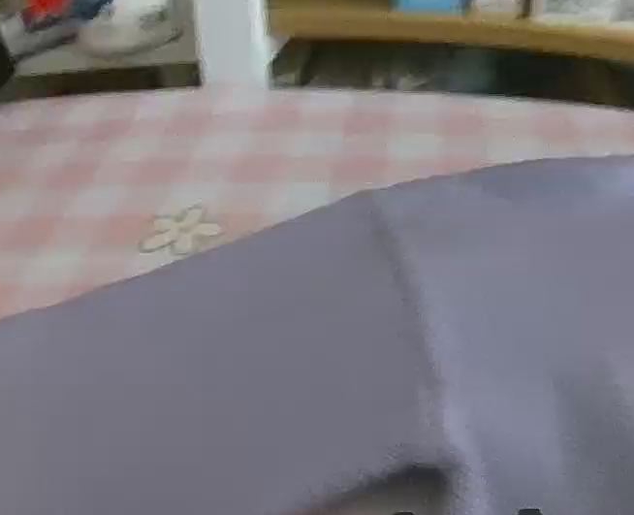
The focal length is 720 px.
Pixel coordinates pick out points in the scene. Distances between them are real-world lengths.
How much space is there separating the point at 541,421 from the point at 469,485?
0.112 ft

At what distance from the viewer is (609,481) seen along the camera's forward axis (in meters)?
0.187

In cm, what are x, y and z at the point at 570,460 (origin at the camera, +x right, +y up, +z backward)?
(7.2, -5.8, -19.3)

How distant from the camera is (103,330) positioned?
0.271 meters

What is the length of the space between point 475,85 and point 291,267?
0.941 feet

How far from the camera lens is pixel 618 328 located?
0.233 meters

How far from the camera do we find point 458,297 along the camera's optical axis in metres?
0.244

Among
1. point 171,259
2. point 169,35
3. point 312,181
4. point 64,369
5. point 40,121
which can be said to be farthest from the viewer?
point 169,35

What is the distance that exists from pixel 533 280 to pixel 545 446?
0.237 ft

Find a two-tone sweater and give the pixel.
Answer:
(612, 366)

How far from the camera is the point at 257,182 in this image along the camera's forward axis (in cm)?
34.9

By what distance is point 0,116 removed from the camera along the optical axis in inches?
17.94

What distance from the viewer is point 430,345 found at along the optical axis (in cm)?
22.6

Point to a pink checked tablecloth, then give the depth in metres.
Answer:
(127,172), 0.370 metres

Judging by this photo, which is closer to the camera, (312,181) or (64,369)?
(64,369)

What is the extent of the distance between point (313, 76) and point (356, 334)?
0.923 feet

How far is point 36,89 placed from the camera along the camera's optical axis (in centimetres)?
51.4

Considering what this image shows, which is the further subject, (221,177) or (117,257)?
(221,177)

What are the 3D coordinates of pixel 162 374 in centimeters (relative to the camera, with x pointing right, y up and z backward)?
(-5.5, -3.9, -24.8)
